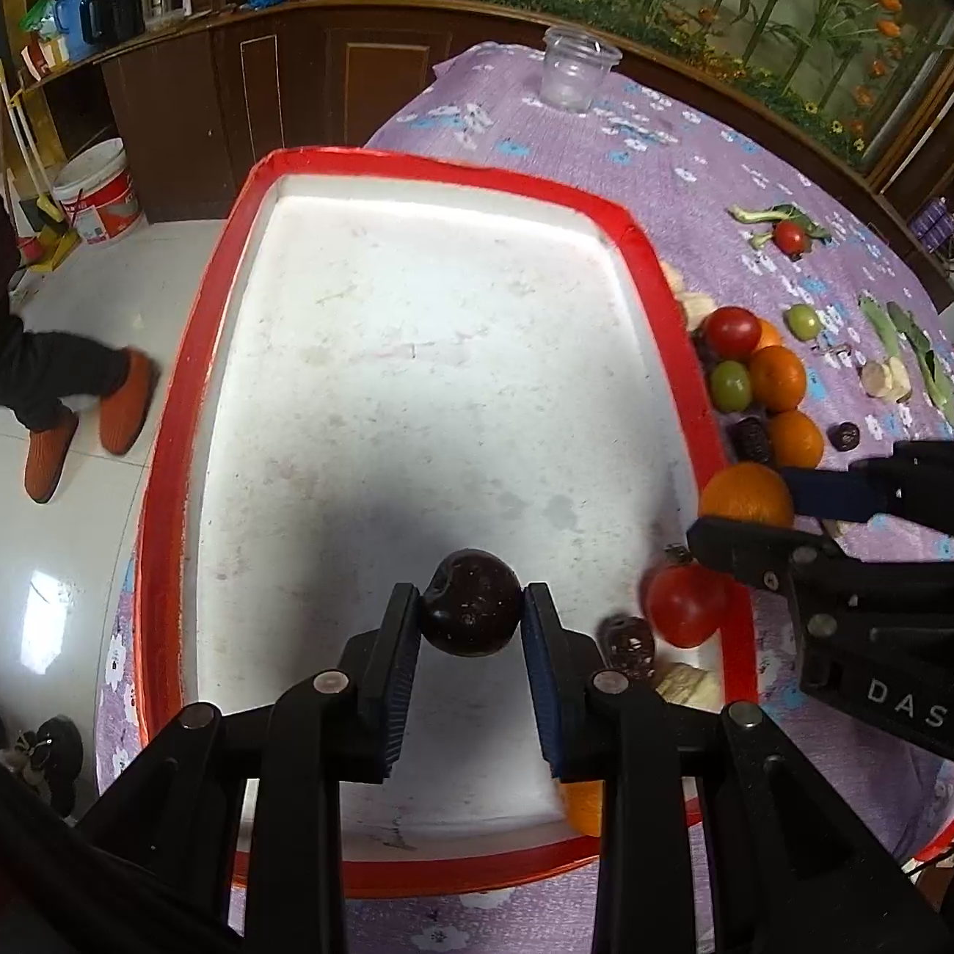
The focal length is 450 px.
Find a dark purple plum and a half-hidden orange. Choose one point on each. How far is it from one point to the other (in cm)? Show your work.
Dark purple plum: pixel (470, 604), depth ~ 11.0 cm
Half-hidden orange: pixel (584, 808), depth ~ 10.9 cm
Gap across the image ~ 7.8 cm
Depth gap = 11.0 - 10.9 = 0.1 cm
Distance = sqrt(gap across the image**2 + depth gap**2) = sqrt(7.8**2 + 0.1**2) = 7.8 cm
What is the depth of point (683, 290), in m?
0.222
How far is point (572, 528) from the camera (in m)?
0.169
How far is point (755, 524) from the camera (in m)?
0.116
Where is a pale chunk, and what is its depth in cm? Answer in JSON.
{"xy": [690, 687], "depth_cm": 13.2}
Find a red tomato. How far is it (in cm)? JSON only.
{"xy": [687, 606], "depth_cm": 14.3}
